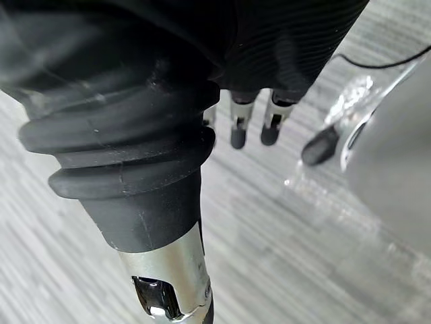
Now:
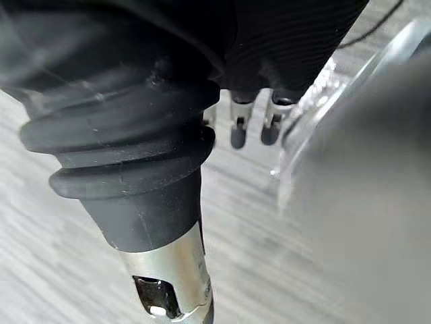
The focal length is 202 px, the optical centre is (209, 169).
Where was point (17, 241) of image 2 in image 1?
[34, 214]
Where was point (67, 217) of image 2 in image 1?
hidden
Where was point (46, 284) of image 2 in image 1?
[54, 260]
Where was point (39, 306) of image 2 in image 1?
[43, 280]
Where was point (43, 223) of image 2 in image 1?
[61, 200]
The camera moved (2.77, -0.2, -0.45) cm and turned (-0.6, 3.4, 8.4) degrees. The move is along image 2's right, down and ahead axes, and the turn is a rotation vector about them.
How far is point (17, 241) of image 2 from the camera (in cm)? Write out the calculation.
Same point in image 1: (34, 214)
Lens distortion: small
With the camera's turn undone = (34, 214) rotated by (0.6, -3.4, -8.4) degrees = (21, 241)
Disparity in x = 21 - 17 = 4 px, too small to triangulate
Estimated depth ≈ 91.8 cm
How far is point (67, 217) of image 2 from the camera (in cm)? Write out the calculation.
Same point in image 1: hidden, so can't triangulate
Estimated depth ≈ 80.5 cm
